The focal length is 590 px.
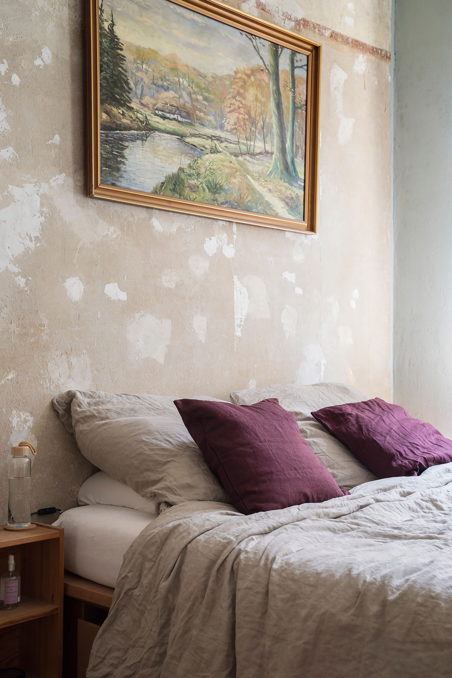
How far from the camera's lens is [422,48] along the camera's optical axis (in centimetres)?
363

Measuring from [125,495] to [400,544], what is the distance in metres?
0.91

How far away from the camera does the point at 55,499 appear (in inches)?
83.7

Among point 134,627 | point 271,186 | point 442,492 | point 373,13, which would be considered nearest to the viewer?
point 134,627

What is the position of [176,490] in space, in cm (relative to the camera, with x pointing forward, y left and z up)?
(181, 15, -47)

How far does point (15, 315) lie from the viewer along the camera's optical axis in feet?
6.67

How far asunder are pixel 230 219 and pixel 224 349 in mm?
602

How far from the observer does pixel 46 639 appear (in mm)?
1809

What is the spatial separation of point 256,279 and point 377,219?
1152 millimetres

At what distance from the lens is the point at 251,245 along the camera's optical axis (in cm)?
287

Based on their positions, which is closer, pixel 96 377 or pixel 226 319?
pixel 96 377

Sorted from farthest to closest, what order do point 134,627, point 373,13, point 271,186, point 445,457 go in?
point 373,13, point 271,186, point 445,457, point 134,627

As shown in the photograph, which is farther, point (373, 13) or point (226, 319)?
point (373, 13)

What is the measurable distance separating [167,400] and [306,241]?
1318 millimetres

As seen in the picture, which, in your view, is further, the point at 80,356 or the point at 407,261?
the point at 407,261

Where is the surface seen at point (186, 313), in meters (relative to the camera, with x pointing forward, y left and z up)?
(2.57, 0.17, 0.11)

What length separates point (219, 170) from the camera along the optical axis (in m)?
2.71

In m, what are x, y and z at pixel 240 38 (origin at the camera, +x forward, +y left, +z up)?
(2.79, -0.07, 1.42)

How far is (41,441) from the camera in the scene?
2092mm

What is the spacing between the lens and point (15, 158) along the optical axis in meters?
2.05

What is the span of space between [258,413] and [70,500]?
761mm

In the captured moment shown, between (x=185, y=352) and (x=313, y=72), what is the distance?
172 centimetres

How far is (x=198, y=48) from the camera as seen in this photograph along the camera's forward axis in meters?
2.63
